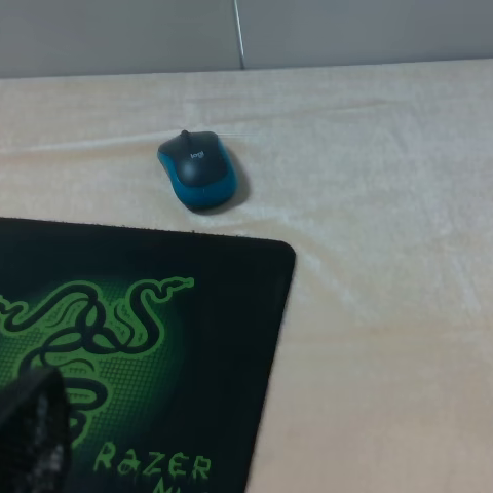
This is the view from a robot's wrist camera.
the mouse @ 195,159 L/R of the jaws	left
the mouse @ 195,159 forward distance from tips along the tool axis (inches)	15.8
